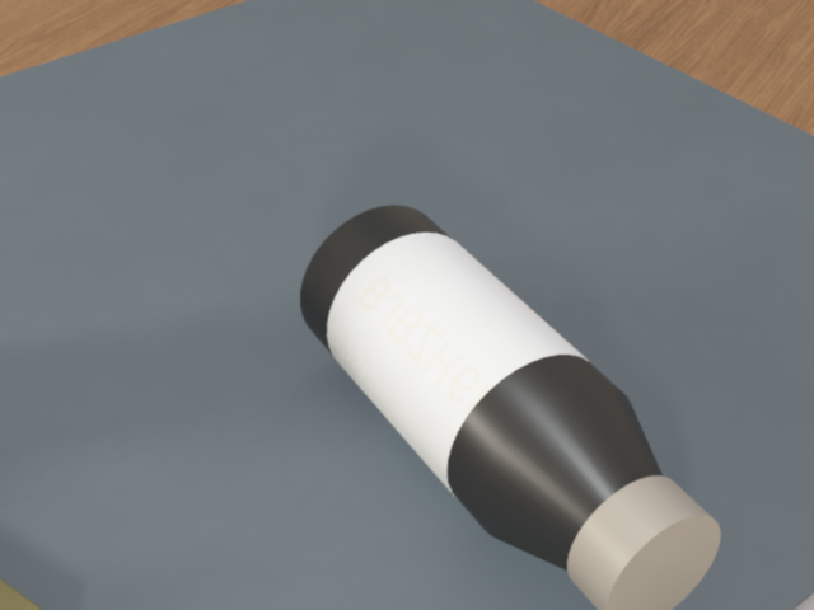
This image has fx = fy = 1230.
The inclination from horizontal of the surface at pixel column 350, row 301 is 55 deg.
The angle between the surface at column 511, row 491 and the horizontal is 68 deg.
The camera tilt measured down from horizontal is 38 deg.
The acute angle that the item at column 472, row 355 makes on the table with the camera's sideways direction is 59 deg.
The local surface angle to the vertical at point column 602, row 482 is 64 deg.
